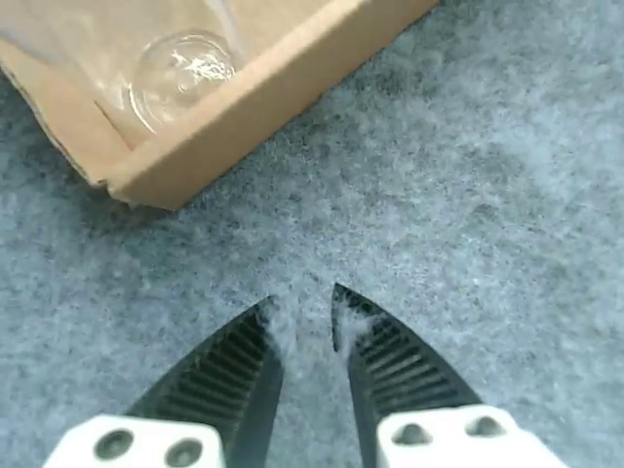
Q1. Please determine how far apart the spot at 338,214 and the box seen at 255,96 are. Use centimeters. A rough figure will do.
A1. 5 centimeters

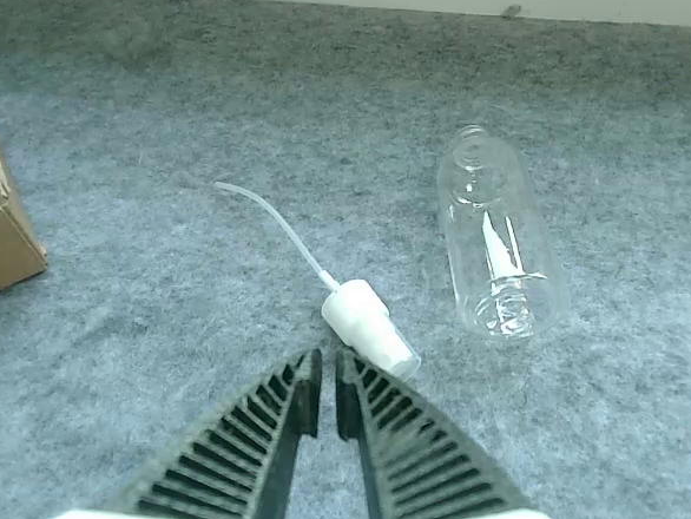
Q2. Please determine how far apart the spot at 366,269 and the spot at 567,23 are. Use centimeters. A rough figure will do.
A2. 26 centimeters

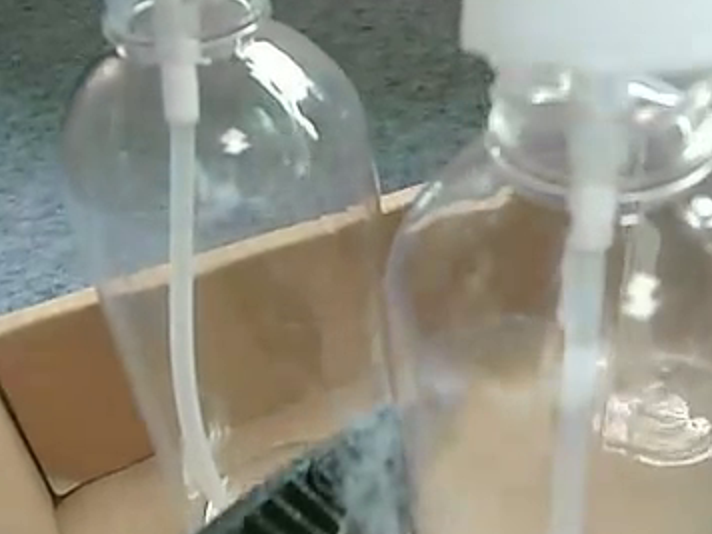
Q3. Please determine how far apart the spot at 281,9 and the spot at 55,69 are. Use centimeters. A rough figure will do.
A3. 9 centimeters

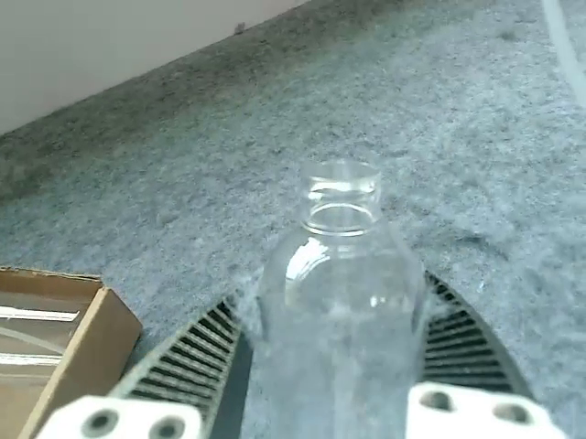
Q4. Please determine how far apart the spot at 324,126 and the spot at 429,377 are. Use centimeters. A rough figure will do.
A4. 25 centimeters

